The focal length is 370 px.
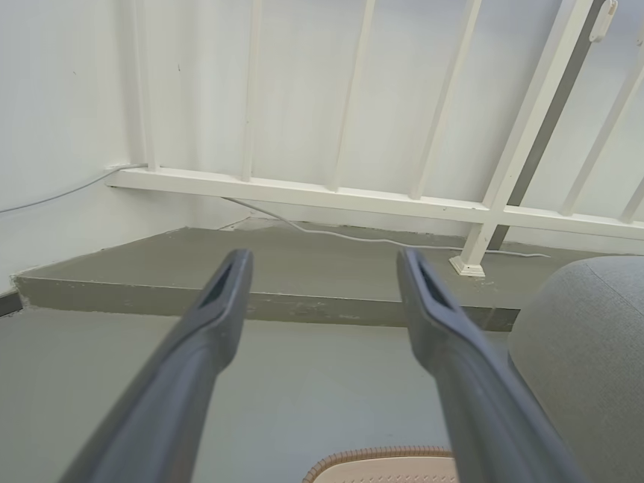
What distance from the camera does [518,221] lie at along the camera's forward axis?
87.7 cm

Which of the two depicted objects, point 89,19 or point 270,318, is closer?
point 89,19

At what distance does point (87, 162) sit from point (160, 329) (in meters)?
0.349

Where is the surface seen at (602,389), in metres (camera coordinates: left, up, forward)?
(-0.367, -0.194, 0.475)

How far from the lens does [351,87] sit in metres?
0.690

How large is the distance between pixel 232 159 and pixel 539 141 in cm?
81.7

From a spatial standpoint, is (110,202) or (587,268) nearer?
(587,268)

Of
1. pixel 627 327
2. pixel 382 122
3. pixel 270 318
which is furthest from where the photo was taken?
pixel 382 122

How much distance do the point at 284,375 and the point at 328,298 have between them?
0.181 metres

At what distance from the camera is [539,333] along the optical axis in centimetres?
59.5

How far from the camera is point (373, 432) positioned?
23.82 inches

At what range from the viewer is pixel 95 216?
0.728 m

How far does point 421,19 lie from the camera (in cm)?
84.3

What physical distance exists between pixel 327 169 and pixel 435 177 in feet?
1.031

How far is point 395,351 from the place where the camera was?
2.512 feet

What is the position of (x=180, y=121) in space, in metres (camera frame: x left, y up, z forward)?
(0.310, 0.263, 0.785)

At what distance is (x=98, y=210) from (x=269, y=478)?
1.950 ft

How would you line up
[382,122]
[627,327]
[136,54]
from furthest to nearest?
[382,122], [136,54], [627,327]

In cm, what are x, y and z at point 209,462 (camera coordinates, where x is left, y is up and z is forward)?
(16.3, -32.1, 51.9)

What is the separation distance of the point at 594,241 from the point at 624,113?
1.628ft

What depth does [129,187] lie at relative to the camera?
2.377 feet

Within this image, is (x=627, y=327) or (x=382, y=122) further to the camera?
(x=382, y=122)

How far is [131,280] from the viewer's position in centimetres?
71.3
